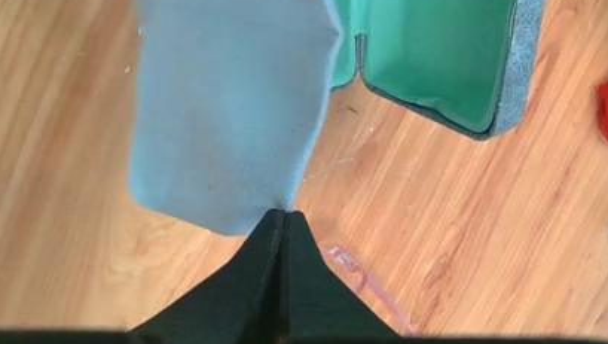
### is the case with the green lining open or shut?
it's open

### Estimate how far from the lens the spot at (298,79) is.
5.6 in

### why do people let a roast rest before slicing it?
resting helps the meat hold on to its juices when it's cut.

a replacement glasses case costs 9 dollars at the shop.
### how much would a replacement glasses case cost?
a replacement case costs 9 dollars.

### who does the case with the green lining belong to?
i can't tell who owns it from a photo.

### Checking: how far is the spot at (376,288) from my camera right now?
13.6 in

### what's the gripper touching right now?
the corner of a blue cloth

